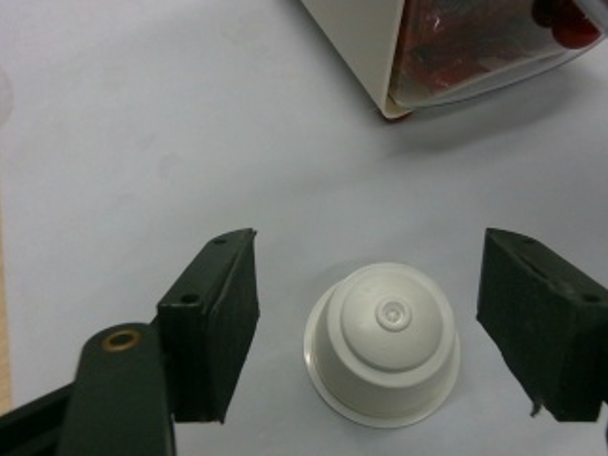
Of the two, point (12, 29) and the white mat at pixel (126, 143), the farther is point (12, 29).
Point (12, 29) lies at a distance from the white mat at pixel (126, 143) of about 118 millimeters.
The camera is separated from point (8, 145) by 200 millimeters.
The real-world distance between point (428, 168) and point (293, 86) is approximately 80 millimeters.
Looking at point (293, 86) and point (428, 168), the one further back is point (293, 86).
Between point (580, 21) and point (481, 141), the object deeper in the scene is point (481, 141).
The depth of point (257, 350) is 144 millimeters.
